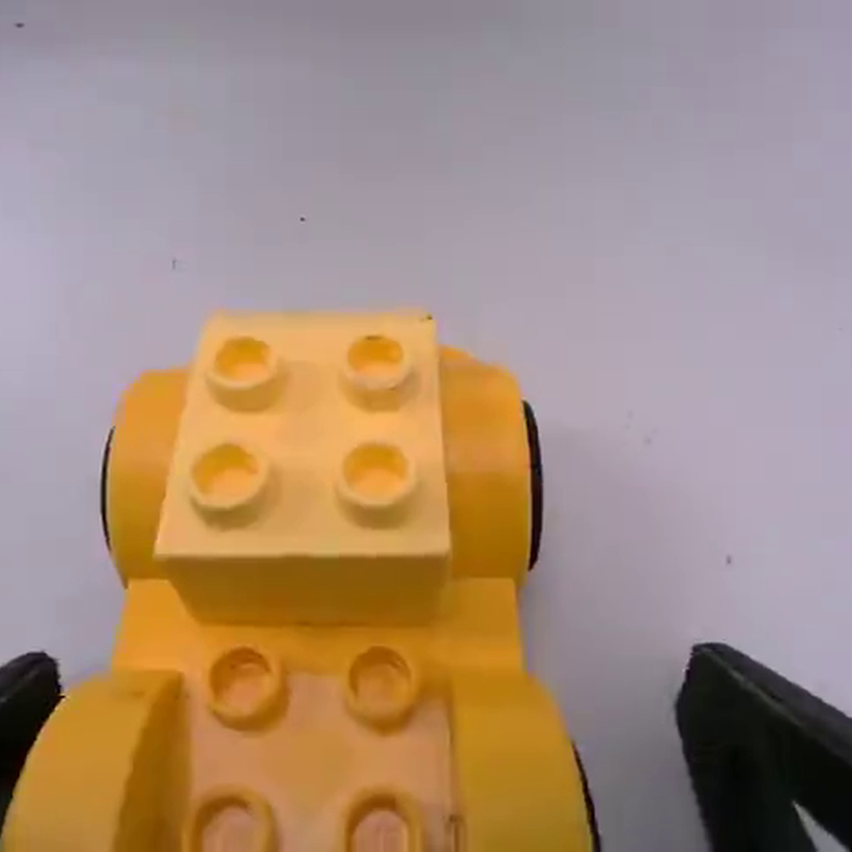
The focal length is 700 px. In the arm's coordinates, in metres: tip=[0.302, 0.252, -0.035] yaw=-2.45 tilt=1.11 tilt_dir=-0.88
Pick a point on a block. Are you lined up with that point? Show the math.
Block: pixel (306, 506)
Going straight down, the gripper lands at: (374, 689)
Offset right in the image ≈ -0.007 m
Offset up in the image ≈ 0.009 m
Image right, in the arm's axes = (cos(yaw), sin(yaw)) = (cos(-2.45), sin(-2.45)) = (-0.770, -0.638)
Image up, in the arm's axes = (-sin(yaw), cos(yaw)) = (0.638, -0.770)
Move = offset right * image right + offset up * image up = -0.007 * (-0.770, -0.638) + 0.009 * (0.638, -0.770) = (0.011, -0.002) m
Target = tip + move = (0.302, 0.252) + (0.011, -0.002) = (0.313, 0.250) m
Length of the move = sqrt(0.011^2 + (-0.002)^2) = 0.011 m
Lined up (within 0.02 m)? 0.011 < 0.02, so yes
